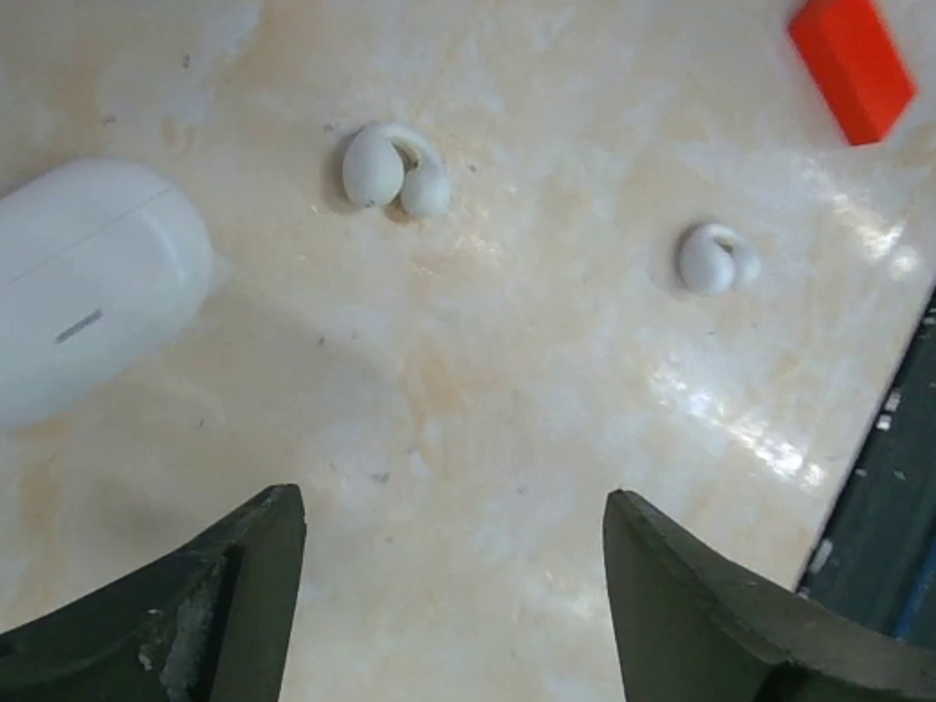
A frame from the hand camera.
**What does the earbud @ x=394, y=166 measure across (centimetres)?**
about 2.6 centimetres

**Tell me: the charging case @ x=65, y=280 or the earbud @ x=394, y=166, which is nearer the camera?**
the charging case

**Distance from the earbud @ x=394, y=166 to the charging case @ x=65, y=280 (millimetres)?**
about 79 millimetres

